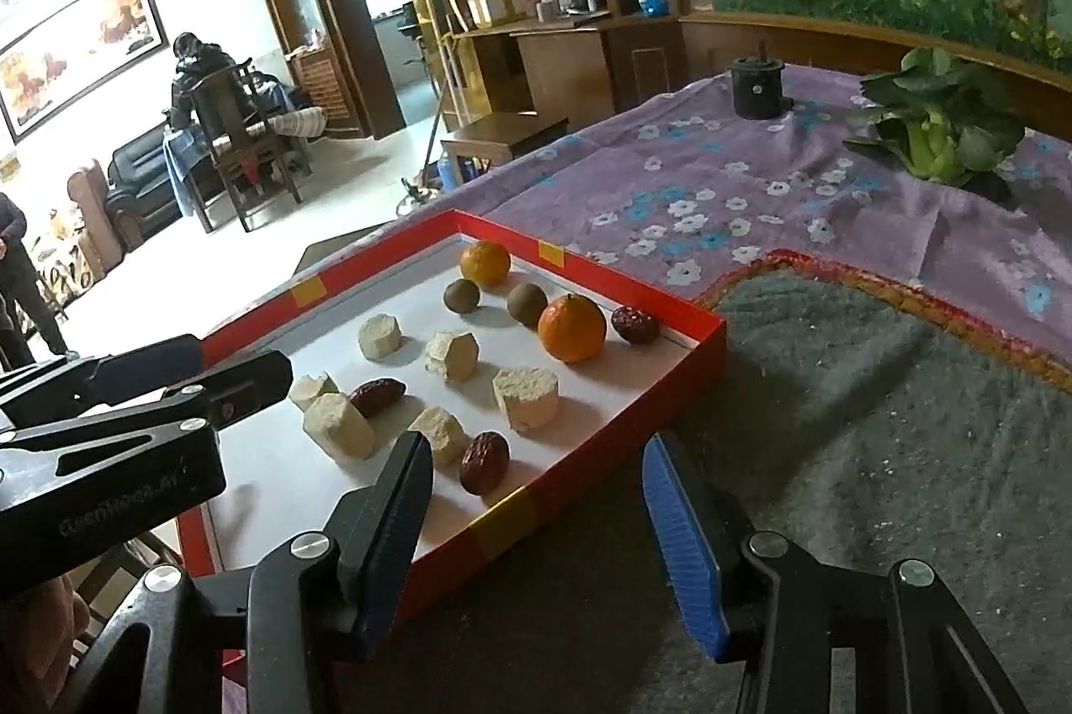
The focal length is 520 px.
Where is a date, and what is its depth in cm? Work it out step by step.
Location: (485, 462)
Endpoints: (474, 494), (495, 431)
Size in the image = sqrt((495 - 474)^2 + (494 - 431)^2) = 66 px
Real size ≈ 2.8 cm
Depth = focal length * real size / size in the image = 520 * 2.8 / 66 = 22.1 cm
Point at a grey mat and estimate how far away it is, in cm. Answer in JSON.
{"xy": [904, 432], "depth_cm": 18.9}
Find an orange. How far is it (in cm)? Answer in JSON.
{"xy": [572, 329], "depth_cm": 25.6}
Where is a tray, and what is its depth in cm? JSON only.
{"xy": [593, 272], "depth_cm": 30.3}
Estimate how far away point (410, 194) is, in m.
2.128
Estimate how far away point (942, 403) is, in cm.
19.2
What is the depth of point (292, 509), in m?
0.219
